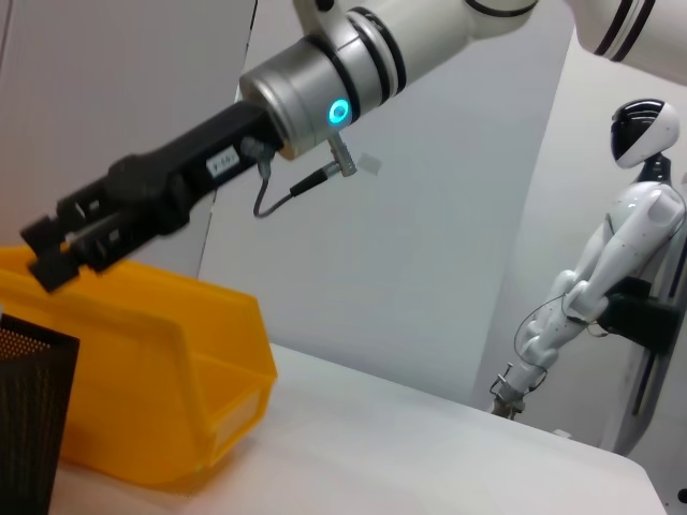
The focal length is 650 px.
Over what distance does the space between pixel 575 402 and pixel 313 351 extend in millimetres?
1931

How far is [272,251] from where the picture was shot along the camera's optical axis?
0.889 meters

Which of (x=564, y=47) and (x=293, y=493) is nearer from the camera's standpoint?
(x=293, y=493)

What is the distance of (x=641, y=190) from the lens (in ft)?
6.300

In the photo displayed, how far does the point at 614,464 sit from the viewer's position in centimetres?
73.0

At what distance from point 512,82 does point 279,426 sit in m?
0.504

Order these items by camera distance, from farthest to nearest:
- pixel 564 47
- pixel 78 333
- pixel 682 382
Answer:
pixel 682 382, pixel 564 47, pixel 78 333

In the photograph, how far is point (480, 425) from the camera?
746 millimetres

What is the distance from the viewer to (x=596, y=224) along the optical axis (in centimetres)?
244.4

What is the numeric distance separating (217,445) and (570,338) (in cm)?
165.4

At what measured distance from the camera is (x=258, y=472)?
0.509 m

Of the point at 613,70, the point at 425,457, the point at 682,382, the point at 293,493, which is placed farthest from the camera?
the point at 613,70

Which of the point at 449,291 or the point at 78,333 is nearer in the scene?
the point at 78,333

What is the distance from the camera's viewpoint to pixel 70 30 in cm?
55.4

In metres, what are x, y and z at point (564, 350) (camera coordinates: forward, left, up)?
(2.513, -0.868, -0.345)

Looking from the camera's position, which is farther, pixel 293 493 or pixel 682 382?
pixel 682 382

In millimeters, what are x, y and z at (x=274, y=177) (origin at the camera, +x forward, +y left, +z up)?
(877, 84, 111)

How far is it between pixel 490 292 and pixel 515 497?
315mm

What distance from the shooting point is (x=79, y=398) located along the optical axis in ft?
1.456

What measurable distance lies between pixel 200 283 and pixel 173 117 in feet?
0.882

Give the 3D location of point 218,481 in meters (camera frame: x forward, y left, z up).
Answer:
(0.483, 0.087, -0.163)

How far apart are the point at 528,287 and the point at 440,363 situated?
1.752 meters

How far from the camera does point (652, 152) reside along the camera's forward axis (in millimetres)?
1981
